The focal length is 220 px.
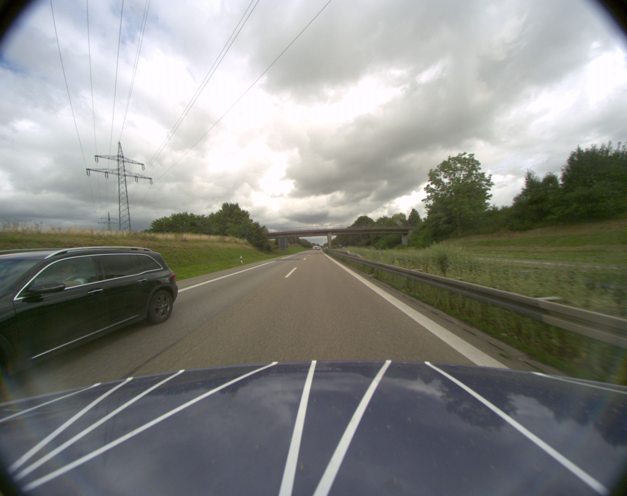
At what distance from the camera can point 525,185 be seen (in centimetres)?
2361

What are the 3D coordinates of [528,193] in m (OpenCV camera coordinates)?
(22.59, -5.99, 23.31)

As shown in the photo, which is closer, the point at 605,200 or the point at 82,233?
the point at 82,233

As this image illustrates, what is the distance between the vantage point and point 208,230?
190 ft

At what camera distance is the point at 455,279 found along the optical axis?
827cm

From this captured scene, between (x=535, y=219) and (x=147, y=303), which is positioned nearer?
(x=147, y=303)

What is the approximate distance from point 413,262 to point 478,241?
2428cm

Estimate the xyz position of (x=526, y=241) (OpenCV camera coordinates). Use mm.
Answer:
(20675, -836, 21537)

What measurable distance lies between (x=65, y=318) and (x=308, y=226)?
61684 mm

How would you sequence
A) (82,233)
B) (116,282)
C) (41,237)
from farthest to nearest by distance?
(82,233)
(41,237)
(116,282)

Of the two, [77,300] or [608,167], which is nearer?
[77,300]

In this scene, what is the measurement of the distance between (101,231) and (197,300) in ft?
43.8

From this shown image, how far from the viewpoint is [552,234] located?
787 inches

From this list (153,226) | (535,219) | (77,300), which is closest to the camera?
(77,300)

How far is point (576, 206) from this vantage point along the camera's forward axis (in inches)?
738

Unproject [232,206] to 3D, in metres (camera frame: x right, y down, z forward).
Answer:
(-20.63, -11.11, 55.33)

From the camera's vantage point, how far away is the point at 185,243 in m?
23.6

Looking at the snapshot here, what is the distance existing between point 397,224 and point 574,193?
58.3m

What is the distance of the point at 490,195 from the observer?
34239 millimetres

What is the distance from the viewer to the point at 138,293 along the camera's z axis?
423cm

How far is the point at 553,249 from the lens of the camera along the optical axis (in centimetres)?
1833

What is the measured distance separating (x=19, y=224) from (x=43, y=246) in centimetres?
164

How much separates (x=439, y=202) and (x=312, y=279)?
30195 mm
